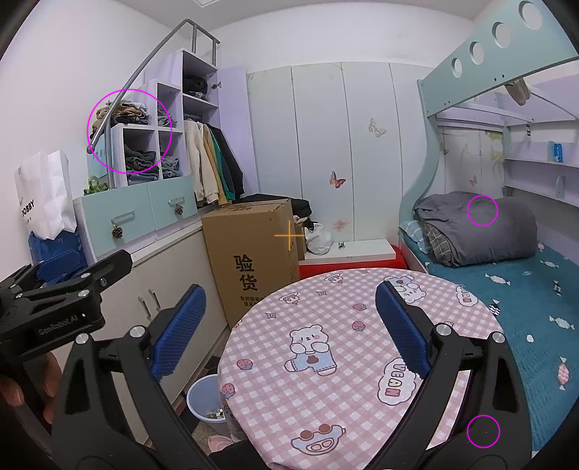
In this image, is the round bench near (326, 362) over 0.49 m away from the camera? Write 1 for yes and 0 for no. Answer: 0
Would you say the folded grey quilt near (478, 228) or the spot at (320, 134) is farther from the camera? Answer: The spot at (320, 134).
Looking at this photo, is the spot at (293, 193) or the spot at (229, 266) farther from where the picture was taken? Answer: The spot at (293, 193).
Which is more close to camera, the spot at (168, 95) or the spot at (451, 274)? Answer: The spot at (451, 274).
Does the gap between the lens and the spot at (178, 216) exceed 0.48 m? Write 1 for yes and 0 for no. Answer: 1
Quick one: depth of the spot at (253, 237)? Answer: Approximately 1.118 m.
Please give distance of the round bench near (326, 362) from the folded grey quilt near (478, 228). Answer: Approximately 1.182 m.
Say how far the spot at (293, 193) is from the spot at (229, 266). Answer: Approximately 0.821 m.
